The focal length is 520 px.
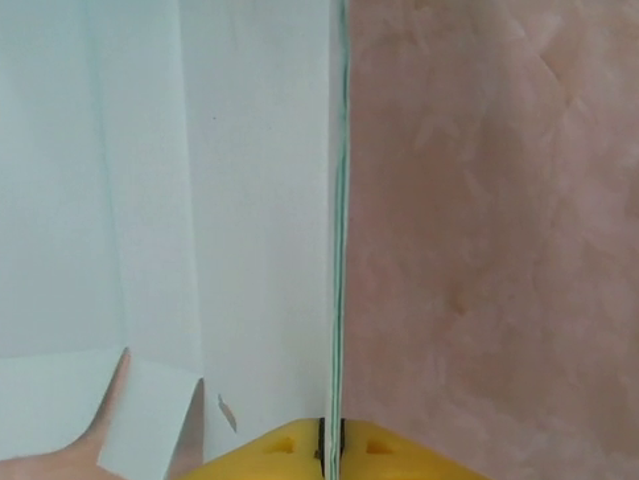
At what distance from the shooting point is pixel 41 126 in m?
0.201

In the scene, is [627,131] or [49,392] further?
[627,131]

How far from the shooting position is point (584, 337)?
0.275m

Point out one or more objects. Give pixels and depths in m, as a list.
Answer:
- paper box (37, 196): 0.202 m
- mottled pink desk (540, 196): 0.272 m

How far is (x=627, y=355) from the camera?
0.923 feet

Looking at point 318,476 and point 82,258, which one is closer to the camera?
point 318,476

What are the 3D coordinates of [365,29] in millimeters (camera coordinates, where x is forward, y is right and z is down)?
(252, 22, -101)

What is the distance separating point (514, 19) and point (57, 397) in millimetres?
283

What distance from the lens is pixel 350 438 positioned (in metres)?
0.082

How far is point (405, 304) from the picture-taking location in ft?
0.822

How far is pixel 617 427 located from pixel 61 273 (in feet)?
0.950

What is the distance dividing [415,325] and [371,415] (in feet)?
0.156

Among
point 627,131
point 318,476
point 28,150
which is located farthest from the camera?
point 627,131

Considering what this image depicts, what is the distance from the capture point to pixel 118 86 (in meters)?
0.206

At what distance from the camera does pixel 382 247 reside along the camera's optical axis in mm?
249

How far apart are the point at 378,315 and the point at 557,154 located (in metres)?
0.132

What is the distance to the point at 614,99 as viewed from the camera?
287 millimetres

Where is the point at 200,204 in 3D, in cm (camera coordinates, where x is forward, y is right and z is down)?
(19.8, -4.5, -1.3)
